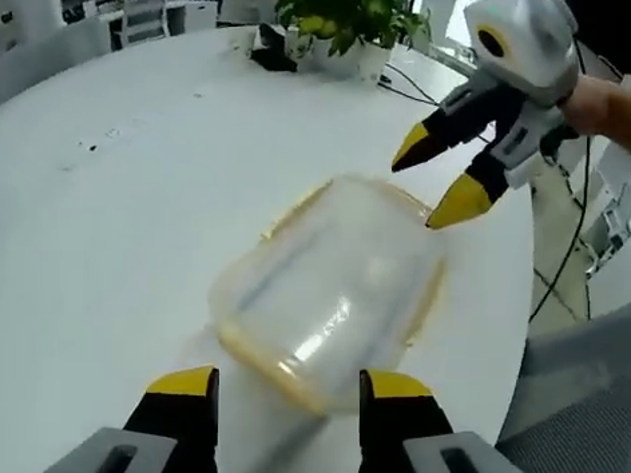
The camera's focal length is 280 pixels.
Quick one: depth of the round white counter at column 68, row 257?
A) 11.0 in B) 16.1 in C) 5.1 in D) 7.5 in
D

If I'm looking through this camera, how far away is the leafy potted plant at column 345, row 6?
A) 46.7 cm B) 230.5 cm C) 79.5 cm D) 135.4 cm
A

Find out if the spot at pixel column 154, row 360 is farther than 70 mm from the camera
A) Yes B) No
A

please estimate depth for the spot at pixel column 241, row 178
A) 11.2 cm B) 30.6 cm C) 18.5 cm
B

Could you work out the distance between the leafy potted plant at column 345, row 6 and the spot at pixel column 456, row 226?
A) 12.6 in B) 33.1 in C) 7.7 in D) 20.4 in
D

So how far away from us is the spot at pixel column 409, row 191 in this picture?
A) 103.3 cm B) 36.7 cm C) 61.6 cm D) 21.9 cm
B

